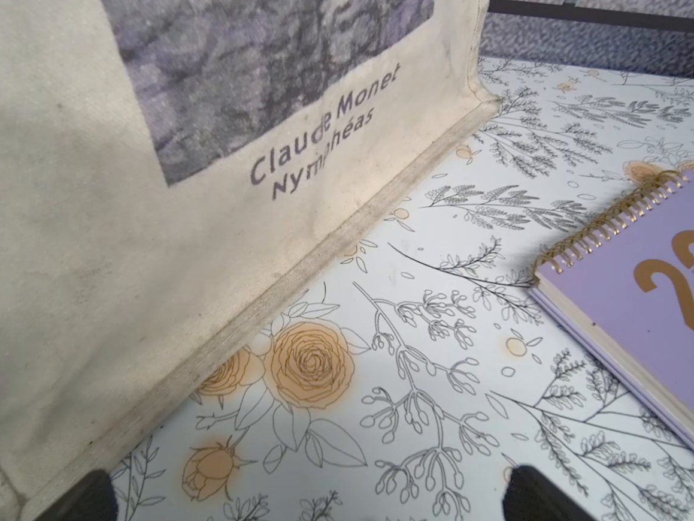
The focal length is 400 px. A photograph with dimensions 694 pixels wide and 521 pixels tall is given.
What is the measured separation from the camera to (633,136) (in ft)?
1.041

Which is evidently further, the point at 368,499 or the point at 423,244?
the point at 423,244

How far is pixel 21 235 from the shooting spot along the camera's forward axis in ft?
0.304

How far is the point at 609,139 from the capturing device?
0.312m

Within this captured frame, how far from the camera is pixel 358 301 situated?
0.673 feet

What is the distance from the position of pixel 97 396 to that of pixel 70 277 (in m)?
0.045

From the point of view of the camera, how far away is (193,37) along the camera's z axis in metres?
0.106

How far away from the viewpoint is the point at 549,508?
81 millimetres

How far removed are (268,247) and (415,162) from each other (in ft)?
0.416

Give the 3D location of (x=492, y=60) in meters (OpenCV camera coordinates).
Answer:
(0.125, -0.163, 0.365)

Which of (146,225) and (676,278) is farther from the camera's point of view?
(676,278)

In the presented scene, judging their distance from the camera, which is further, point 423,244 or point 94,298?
point 423,244

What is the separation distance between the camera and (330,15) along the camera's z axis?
146mm

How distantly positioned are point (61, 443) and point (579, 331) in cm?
21.9

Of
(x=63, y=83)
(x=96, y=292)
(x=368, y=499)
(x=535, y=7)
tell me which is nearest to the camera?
(x=63, y=83)

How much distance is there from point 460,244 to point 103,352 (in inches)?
7.27

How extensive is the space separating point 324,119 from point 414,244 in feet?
0.295

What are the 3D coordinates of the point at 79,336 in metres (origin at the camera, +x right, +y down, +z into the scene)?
(-0.082, 0.022, 0.116)

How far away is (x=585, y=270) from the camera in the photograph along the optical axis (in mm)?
218

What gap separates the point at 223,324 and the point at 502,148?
0.223m

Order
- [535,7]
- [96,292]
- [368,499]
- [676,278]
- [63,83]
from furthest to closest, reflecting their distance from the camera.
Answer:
[535,7] > [676,278] > [368,499] > [96,292] > [63,83]

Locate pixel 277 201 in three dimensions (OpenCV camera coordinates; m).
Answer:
(-0.030, -0.024, 0.171)

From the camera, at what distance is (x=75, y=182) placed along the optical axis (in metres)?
0.098
